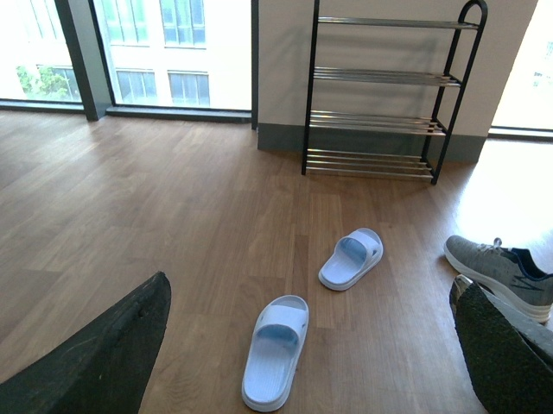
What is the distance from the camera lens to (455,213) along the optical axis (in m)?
1.06

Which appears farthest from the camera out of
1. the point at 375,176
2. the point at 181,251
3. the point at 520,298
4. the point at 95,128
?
the point at 95,128

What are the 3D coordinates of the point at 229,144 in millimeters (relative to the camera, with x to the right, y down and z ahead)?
(-206, -299, 1541)

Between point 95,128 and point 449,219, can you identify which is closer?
point 449,219

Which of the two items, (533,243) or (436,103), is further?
(436,103)

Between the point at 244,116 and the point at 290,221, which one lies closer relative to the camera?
the point at 290,221

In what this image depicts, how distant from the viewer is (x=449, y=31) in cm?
118.5

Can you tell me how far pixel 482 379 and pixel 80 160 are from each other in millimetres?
1571

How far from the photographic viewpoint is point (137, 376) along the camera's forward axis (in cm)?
8.3

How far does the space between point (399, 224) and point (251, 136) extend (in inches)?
34.02

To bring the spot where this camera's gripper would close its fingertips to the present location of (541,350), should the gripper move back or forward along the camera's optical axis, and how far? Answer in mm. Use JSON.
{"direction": "back", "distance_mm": 33}

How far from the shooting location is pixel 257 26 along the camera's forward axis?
1.36 m

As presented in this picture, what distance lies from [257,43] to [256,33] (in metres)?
0.04

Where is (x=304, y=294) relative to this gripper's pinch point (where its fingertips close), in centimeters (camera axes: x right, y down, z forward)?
(5.7, 16.8, 68.1)

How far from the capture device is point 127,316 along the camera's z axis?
0.258 ft

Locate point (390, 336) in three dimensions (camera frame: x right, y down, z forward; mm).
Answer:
(231, 254, 692)

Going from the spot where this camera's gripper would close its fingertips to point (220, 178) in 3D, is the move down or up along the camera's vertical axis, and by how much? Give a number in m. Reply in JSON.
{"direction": "up", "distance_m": 0.143}

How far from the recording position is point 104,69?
6.048 ft

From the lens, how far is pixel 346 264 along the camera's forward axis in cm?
82.9

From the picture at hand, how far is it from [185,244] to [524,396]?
0.91 m

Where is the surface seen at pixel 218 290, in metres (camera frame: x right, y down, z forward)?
(-0.131, 0.181, 0.788)

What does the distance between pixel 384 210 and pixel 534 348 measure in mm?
1050

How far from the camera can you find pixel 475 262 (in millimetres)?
800

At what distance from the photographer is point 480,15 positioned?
113.6 centimetres

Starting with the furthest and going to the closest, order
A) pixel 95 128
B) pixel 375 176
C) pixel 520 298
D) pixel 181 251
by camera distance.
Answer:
pixel 95 128, pixel 375 176, pixel 181 251, pixel 520 298

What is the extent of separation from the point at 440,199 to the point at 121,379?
3.965 feet

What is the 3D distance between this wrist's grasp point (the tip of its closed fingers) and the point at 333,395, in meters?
0.58
